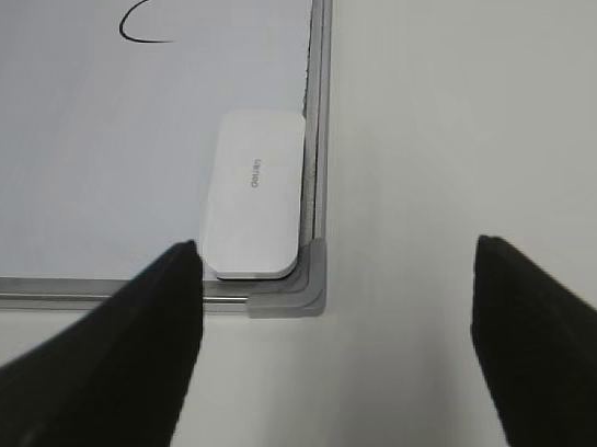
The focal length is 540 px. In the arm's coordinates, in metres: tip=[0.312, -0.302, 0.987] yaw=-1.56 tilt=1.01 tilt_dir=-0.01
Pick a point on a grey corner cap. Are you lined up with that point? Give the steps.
Grey corner cap: pixel (301, 299)
Going straight down, the gripper lands at: (318, 420)
Error right in the picture ≈ -0.010 m
Error up in the picture ≈ 0.065 m
Picture right, in the arm's axes = (cos(yaw), sin(yaw)) = (cos(-1.56), sin(-1.56)) = (0.011, -1.000)
Picture up, in the arm's axes = (-sin(yaw), cos(yaw)) = (1.000, 0.011)
Move = error right × picture right + error up × picture up = -0.010 × (0.011, -1.000) + 0.065 × (1.000, 0.011) = (0.065, 0.011) m
Goal = tip + move = (0.312, -0.302) + (0.065, 0.011) = (0.377, -0.291) m
Distance to move = √(0.065² + 0.011²) = 0.066 m
Lined up (within 0.02 m)? 0.066 ≥ 0.02, so no
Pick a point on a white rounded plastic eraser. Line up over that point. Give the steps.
White rounded plastic eraser: pixel (250, 227)
Going straight down, the gripper lands at: (318, 420)
Error right in the picture ≈ -0.044 m
Error up in the picture ≈ 0.109 m
Picture right, in the arm's axes = (cos(yaw), sin(yaw)) = (cos(-1.56), sin(-1.56)) = (0.011, -1.000)
Picture up, in the arm's axes = (-sin(yaw), cos(yaw)) = (1.000, 0.011)
Move = error right × picture right + error up × picture up = -0.044 × (0.011, -1.000) + 0.109 × (1.000, 0.011) = (0.109, 0.045) m
Goal = tip + move = (0.312, -0.302) + (0.109, 0.045) = (0.421, -0.257) m
Distance to move = √(0.109² + 0.045²) = 0.118 m
Already lined up (within 0.02 m)? 0.118 ≥ 0.02, so no
